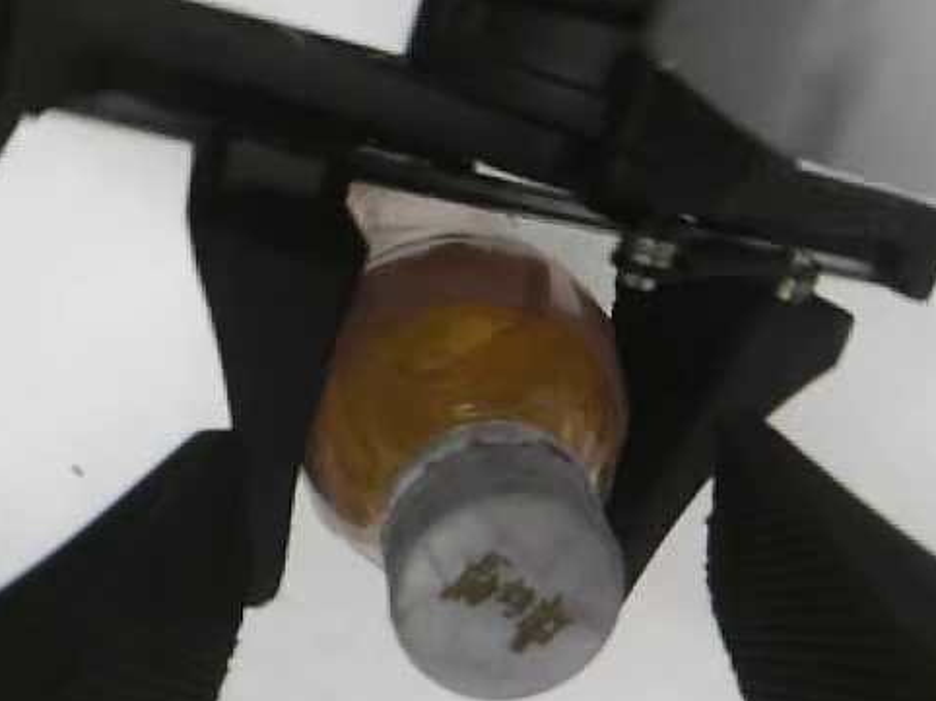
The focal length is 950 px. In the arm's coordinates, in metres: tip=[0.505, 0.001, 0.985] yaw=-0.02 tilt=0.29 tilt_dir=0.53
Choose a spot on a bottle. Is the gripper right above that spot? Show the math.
Bottle: at (467, 435)
Where the gripper would land: (486, 502)
Gap right in the picture: about 0.001 m
Gap up in the picture: about 0.003 m
Picture right, in the arm's axes = (cos(yaw), sin(yaw)) = (cos(-0.02), sin(-0.02)) = (1.000, -0.020)
Picture up, in the arm's axes = (-sin(yaw), cos(yaw)) = (0.020, 1.000)
Move = gap right * picture right + gap up * picture up = 0.001 * (1.000, -0.020) + 0.003 * (0.020, 1.000) = (0.001, 0.003) m
New position = tip + move = (0.505, 0.001) + (0.001, 0.003) = (0.506, 0.004) m
Distance to move = sqrt(0.001^2 + 0.003^2) = 0.003 m
Lined up (within 0.02 m)? 0.003 < 0.02, so yes
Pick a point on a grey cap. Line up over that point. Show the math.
Grey cap: at (501, 552)
Where the gripper would land: (486, 502)
Gap right in the picture: about 0.001 m
Gap up in the picture: about -0.005 m
Picture right, in the arm's axes = (cos(yaw), sin(yaw)) = (cos(-0.02), sin(-0.02)) = (1.000, -0.020)
Picture up, in the arm's axes = (-sin(yaw), cos(yaw)) = (0.020, 1.000)
Move = gap right * picture right + gap up * picture up = 0.001 * (1.000, -0.020) + (-0.005) * (0.020, 1.000) = (0.001, -0.005) m
New position = tip + move = (0.505, 0.001) + (0.001, -0.005) = (0.506, -0.004) m
Distance to move = sqrt(0.001^2 + (-0.005)^2) = 0.005 m
Lined up before the move (within 0.02 m)? 0.005 < 0.02, so yes
